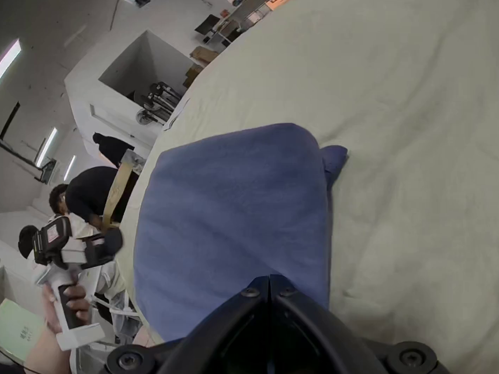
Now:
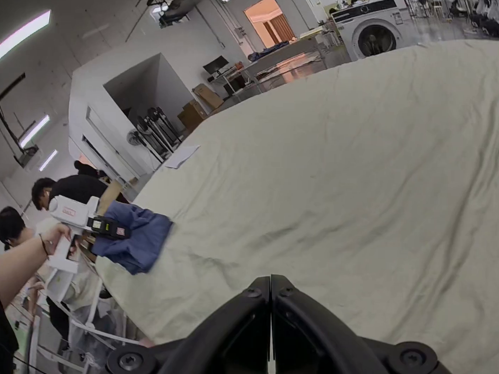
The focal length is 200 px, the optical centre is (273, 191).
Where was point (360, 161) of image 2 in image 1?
[358, 37]
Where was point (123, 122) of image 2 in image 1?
[129, 106]
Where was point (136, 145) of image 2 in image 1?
[148, 124]
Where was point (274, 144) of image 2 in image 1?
[253, 63]
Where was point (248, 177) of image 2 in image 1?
[223, 107]
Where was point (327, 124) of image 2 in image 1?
[312, 20]
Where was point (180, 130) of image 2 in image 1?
hidden
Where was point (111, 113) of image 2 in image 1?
[114, 102]
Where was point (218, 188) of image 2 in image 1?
[196, 132]
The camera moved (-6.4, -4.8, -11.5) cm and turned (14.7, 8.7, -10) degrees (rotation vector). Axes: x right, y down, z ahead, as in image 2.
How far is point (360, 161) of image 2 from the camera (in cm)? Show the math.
In image 1: (358, 37)
Lens distortion: too large to triangulate
Estimated depth ≈ 31.8 cm
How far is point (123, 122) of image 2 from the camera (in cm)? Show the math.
In image 1: (129, 106)
Lens distortion: too large to triangulate
Estimated depth ≈ 338.6 cm
